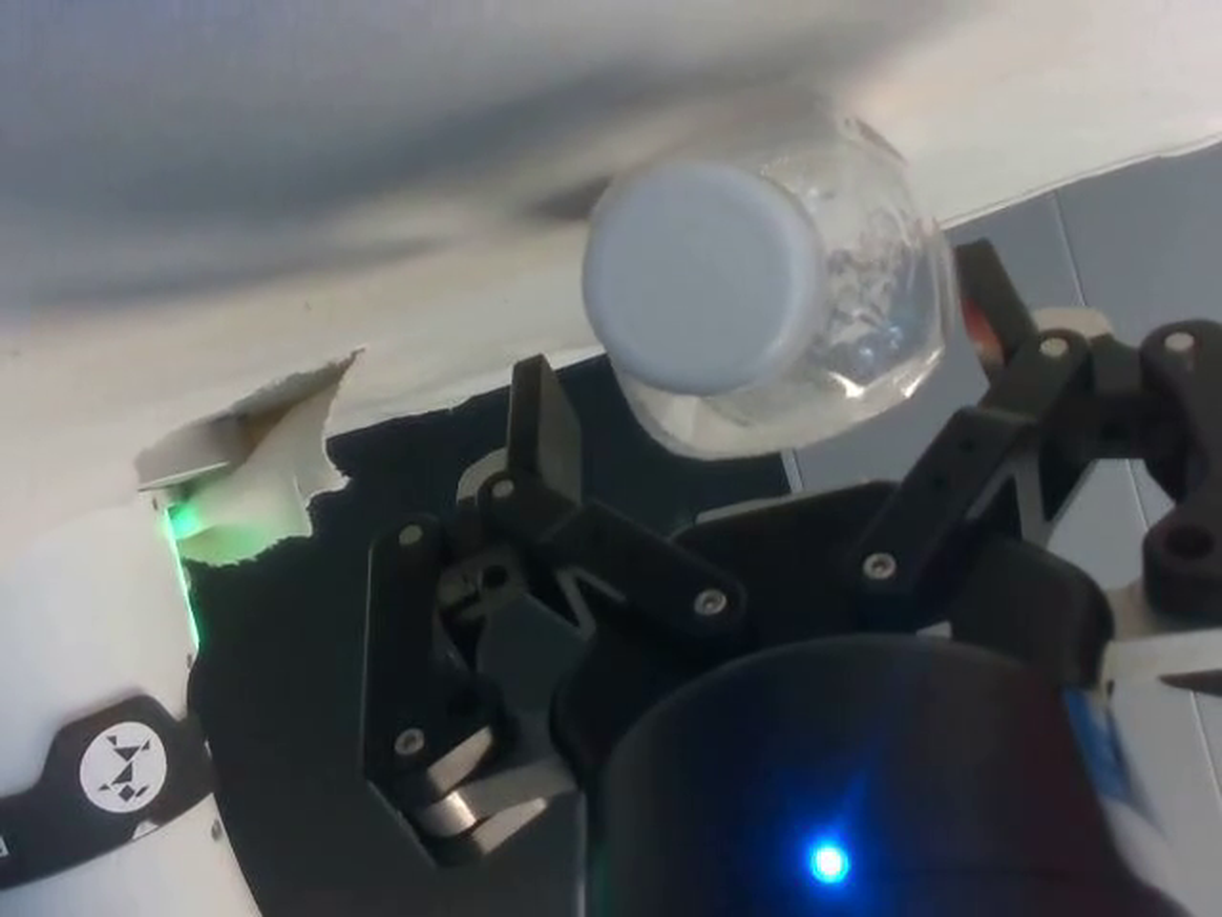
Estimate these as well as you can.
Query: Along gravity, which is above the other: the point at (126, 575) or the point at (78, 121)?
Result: The point at (126, 575)
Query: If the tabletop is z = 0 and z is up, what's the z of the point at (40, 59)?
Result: Approx. 0.0 cm
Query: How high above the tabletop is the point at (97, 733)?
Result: Approx. 10.7 cm
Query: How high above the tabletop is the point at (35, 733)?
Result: Approx. 9.8 cm
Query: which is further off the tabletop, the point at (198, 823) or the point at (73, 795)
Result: The point at (198, 823)
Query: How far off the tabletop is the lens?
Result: Approx. 4.3 cm
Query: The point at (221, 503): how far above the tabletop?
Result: Approx. 3.1 cm
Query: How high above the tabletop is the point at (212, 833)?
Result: Approx. 17.2 cm
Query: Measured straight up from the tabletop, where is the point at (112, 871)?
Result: Approx. 16.4 cm
